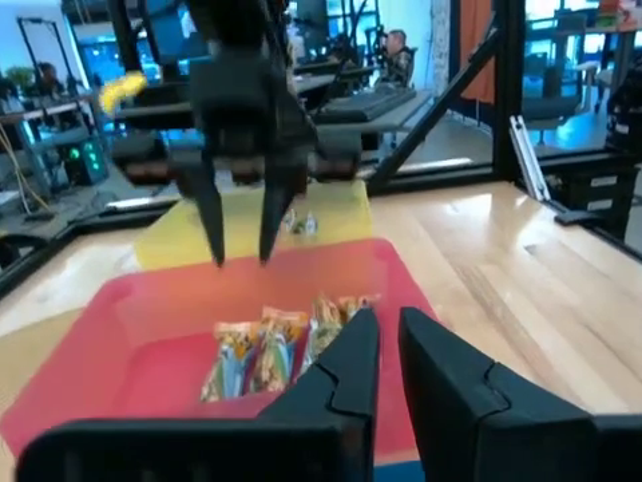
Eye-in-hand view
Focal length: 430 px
[request] From where this photo was taken, how far away is the spot at pixel <522, 350>?
[reply] 0.338 m
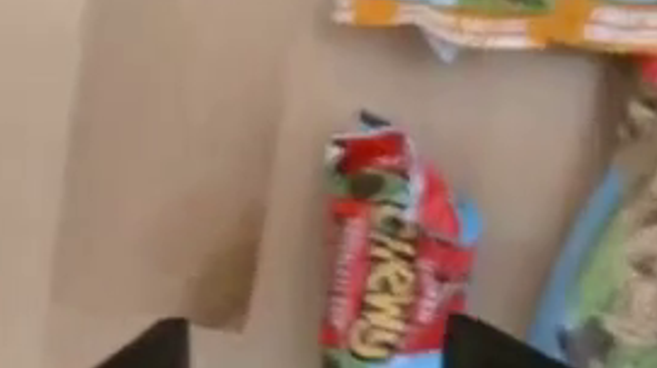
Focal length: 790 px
[request] From where this photo was taken, how far away is the spot at pixel <638, 359>?
[reply] 0.164 m
